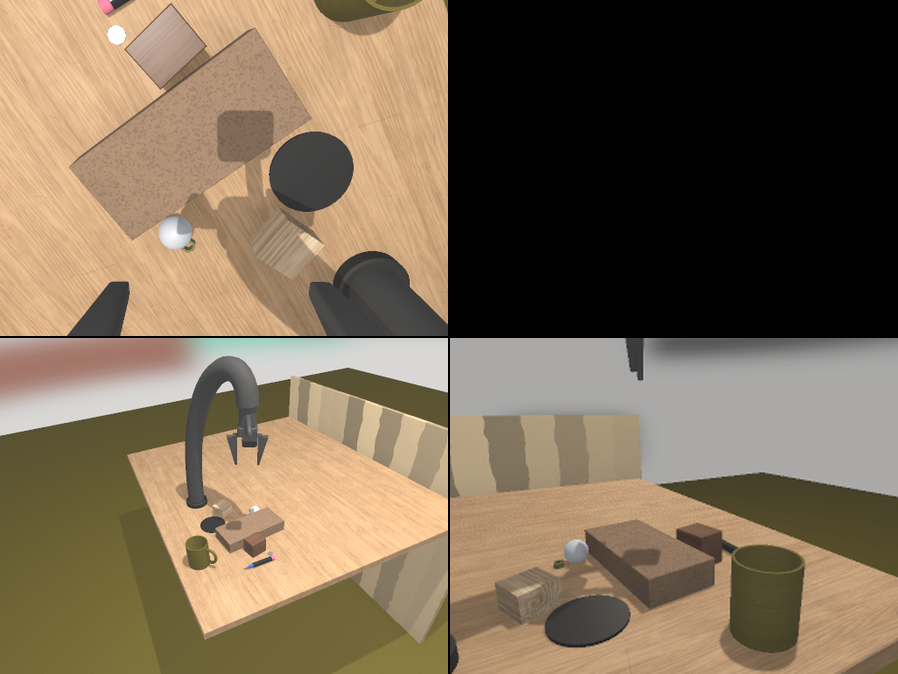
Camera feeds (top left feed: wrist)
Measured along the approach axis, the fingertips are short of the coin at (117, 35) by 11.3 in.
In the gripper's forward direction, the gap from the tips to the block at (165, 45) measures 9.3 in.
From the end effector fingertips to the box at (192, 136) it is 9.7 in.
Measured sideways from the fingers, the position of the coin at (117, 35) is 3.4 in left.
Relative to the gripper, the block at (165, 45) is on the left.
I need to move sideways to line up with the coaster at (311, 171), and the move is 5.2 in right.
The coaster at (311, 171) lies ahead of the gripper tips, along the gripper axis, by 11.4 in.
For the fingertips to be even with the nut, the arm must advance 11.1 in.
